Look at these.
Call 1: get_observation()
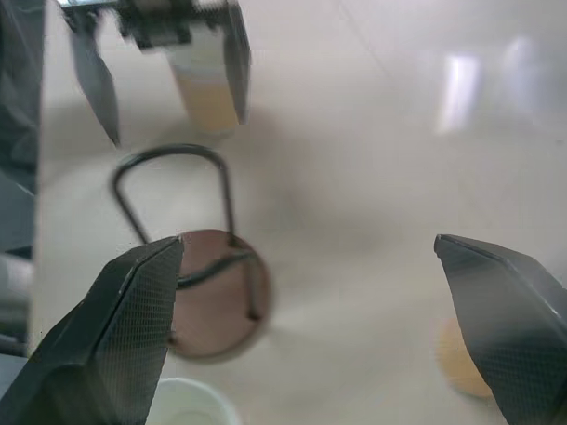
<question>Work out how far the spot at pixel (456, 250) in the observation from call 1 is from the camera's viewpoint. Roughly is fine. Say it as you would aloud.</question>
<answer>Nine centimetres</answer>
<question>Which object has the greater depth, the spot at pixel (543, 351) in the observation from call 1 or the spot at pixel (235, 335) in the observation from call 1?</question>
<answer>The spot at pixel (235, 335) in the observation from call 1</answer>
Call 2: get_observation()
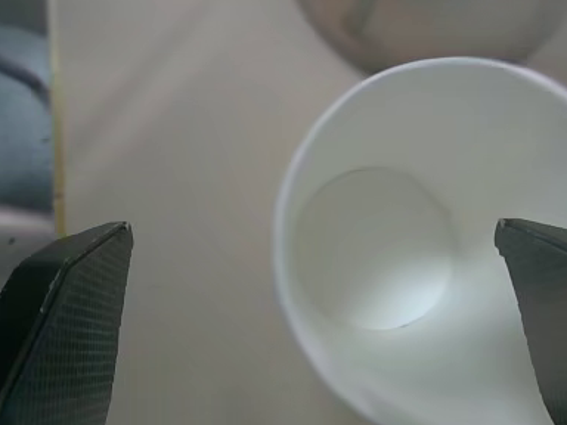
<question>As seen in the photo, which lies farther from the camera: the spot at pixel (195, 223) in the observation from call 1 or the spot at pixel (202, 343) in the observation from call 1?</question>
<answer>The spot at pixel (195, 223) in the observation from call 1</answer>
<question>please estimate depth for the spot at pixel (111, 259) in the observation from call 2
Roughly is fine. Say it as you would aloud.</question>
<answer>Nine centimetres</answer>
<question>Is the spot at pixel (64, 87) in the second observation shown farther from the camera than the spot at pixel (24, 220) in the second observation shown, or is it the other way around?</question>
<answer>The spot at pixel (24, 220) in the second observation shown</answer>
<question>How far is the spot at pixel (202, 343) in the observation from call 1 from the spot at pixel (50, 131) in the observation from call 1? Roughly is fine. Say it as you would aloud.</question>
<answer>Twenty-eight centimetres</answer>
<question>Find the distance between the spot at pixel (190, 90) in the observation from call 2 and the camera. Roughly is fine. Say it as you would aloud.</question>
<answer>Nineteen centimetres</answer>
